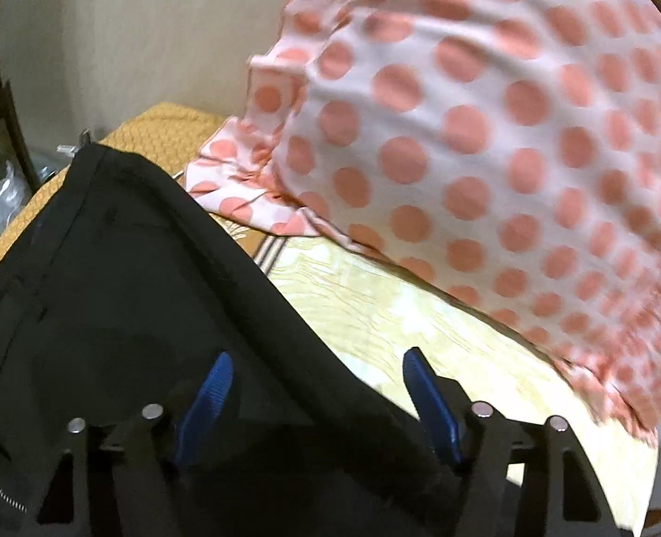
| the point at <108, 218> distance to camera | 15.4 centimeters. |
| black pants pixel | <123, 274> |
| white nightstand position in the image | Not in this picture. |
| direct distance the point at <440, 371>–the point at <487, 216> | 10.7 centimeters. |
